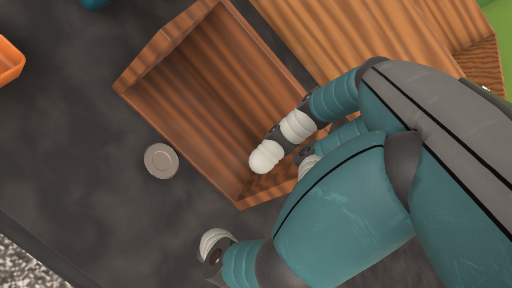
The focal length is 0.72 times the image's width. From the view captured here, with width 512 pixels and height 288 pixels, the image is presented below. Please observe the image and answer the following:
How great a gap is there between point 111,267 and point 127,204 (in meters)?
0.064

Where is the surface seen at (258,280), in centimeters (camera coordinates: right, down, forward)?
(0.1, 3.4, 9.3)

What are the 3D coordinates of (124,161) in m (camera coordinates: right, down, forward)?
(-0.143, 0.019, 0.406)

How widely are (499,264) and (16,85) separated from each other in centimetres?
41.4

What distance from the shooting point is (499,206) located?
5.5 cm

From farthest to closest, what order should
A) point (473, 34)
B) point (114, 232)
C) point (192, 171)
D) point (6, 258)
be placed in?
point (473, 34) → point (6, 258) → point (192, 171) → point (114, 232)

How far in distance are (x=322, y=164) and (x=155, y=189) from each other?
0.361 m

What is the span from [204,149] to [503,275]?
438mm

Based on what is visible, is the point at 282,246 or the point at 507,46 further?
the point at 507,46

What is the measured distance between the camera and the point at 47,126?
0.366m

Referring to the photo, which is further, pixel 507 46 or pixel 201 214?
pixel 507 46

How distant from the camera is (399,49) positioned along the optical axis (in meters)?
0.629

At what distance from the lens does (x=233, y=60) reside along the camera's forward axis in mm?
470

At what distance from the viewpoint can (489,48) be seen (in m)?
0.961

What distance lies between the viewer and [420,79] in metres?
0.089

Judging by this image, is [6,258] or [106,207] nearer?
[106,207]

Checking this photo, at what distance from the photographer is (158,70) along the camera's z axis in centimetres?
47.5

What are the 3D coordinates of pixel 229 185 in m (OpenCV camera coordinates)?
(-0.034, 0.054, 0.484)

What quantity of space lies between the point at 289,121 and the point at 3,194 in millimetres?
289

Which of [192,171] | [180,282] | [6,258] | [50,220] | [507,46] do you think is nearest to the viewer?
[50,220]

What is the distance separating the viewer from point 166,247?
40.3 cm

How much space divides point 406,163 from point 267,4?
0.645 metres

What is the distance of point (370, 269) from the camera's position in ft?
2.068
